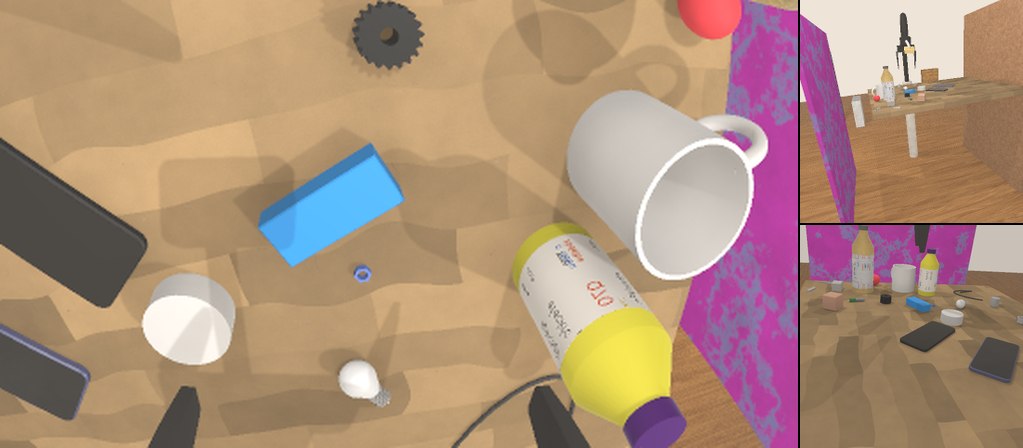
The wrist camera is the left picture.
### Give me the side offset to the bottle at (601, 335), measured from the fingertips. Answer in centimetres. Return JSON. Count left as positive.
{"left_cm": -12.1}

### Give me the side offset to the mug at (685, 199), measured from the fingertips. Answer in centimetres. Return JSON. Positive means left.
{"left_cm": -20.5}

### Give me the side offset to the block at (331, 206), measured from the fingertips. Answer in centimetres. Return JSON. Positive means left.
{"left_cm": 1.2}

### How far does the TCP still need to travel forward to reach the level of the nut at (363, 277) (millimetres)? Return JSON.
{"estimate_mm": 165}

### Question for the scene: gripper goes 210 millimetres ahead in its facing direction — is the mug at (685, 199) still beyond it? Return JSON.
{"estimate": false}

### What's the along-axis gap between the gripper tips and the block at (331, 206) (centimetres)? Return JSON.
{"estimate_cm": 14.3}

